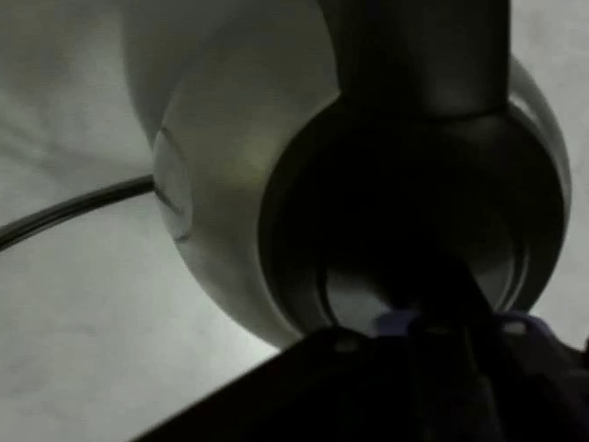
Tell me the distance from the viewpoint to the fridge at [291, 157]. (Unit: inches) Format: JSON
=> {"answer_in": null}
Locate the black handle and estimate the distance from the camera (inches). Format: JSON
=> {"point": [425, 13], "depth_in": 6.1}
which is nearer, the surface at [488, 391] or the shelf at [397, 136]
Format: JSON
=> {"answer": null}
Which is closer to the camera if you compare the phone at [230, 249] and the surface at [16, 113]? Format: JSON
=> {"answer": null}
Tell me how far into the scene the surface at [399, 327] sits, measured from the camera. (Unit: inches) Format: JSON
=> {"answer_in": 6.0}
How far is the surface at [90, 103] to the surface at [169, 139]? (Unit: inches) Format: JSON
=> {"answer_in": 6.5}
